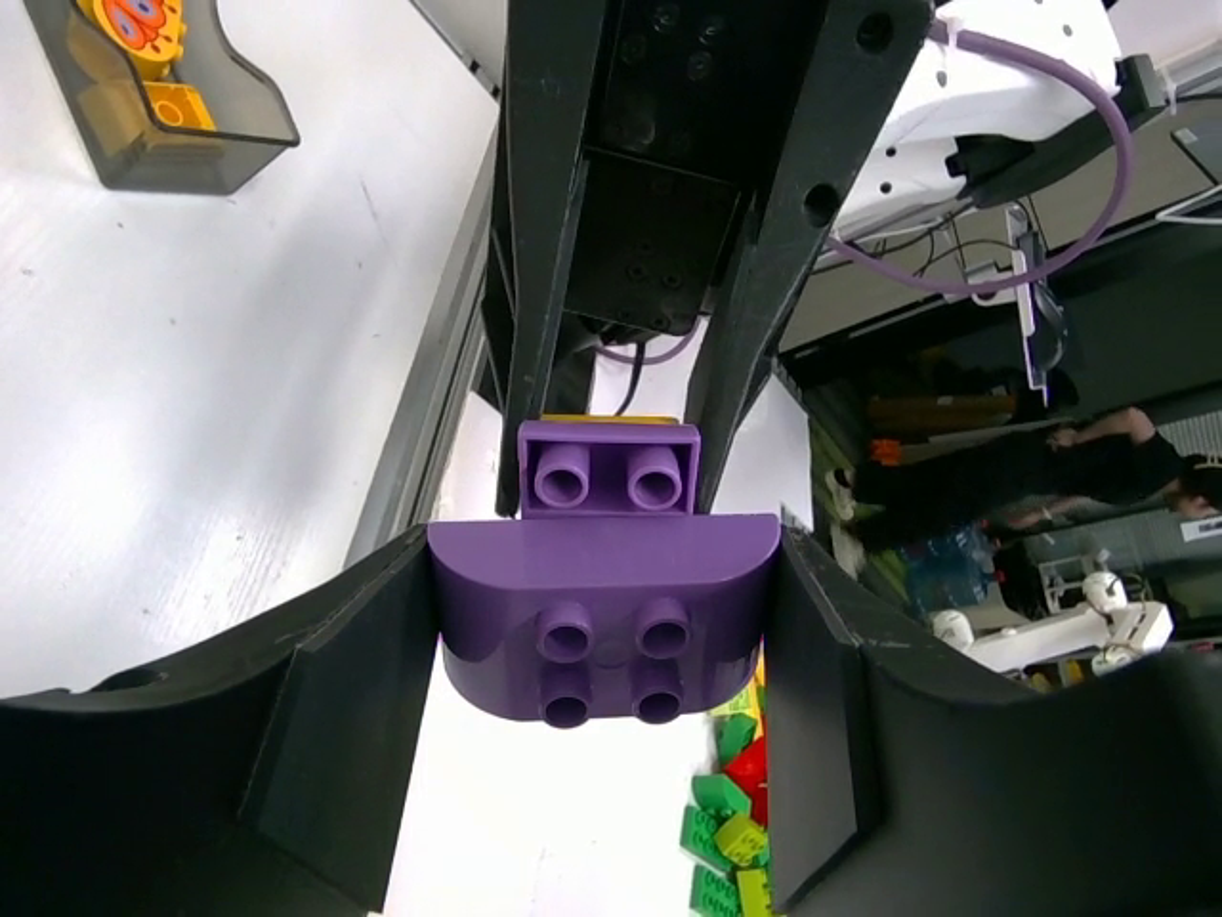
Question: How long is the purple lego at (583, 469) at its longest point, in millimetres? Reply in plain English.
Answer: The longest side of the purple lego at (583, 469) is approximately 31 millimetres.

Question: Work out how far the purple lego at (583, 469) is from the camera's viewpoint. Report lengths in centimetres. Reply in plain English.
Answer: The distance from the camera to the purple lego at (583, 469) is 12.7 centimetres.

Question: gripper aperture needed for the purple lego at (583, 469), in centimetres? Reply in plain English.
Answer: A grasp on the purple lego at (583, 469) requires a jaw opening of about 1.7 centimetres.

